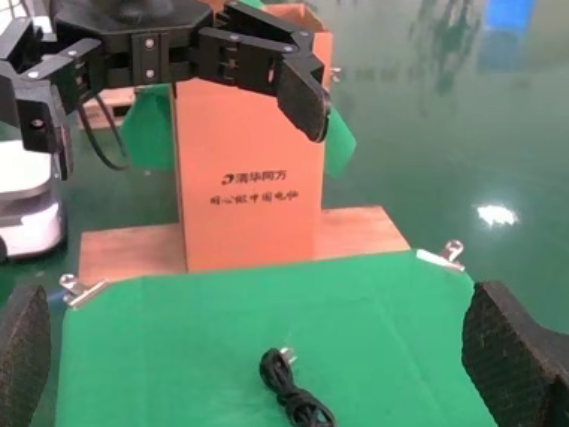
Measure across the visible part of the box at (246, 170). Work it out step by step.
True size ≈ 41.4 cm
Opposite edges: (179, 176), (323, 165)
Size in the image = √((323 - 179)² + (176 - 165)²) = 144 px
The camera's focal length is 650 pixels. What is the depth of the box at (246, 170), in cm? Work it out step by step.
Depth = focal length × true size / size in the image = 650 × 41.4 / 144 = 186.9 cm
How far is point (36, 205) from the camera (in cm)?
234.6
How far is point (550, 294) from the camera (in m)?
1.871
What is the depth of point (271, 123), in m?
1.770
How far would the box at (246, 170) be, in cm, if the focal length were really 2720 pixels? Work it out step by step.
Depth = focal length × true size / size in the image = 2720 × 41.4 / 144 = 782.0 cm
